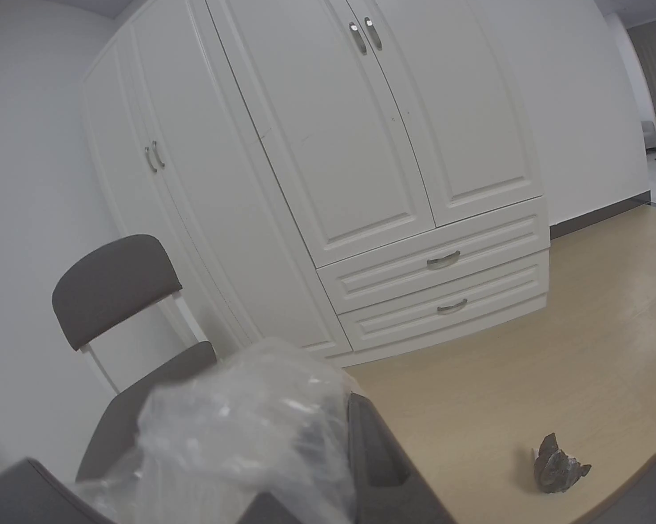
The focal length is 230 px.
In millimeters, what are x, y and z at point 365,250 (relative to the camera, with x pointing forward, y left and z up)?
(705, -116, 37)

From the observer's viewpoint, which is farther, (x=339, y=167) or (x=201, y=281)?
(x=201, y=281)

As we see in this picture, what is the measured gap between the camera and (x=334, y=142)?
24.34 inches

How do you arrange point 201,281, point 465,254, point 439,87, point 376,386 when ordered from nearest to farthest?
point 439,87
point 465,254
point 376,386
point 201,281

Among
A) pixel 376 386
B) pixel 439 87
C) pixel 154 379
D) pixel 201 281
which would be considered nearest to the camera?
pixel 154 379

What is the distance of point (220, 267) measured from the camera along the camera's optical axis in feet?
2.653

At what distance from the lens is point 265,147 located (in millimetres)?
647

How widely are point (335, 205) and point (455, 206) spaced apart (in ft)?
1.165

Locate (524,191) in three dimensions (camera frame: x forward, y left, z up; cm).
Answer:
(55.9, -60.0, 23.0)

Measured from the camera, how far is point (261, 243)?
2.470 ft

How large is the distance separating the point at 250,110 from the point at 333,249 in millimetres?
499

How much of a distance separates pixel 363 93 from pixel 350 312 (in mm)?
686

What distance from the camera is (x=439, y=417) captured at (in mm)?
526

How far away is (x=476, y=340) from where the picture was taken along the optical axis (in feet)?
2.373

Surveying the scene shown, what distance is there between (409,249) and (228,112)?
706 millimetres

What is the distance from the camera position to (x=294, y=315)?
83.3cm

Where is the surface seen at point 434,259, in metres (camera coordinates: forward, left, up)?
(0.675, -0.329, 0.011)

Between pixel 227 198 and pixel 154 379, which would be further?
pixel 227 198

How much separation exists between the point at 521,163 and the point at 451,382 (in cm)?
71.9

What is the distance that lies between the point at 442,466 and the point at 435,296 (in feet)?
1.672

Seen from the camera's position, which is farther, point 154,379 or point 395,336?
point 395,336

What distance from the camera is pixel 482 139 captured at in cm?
54.2

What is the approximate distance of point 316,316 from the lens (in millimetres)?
819
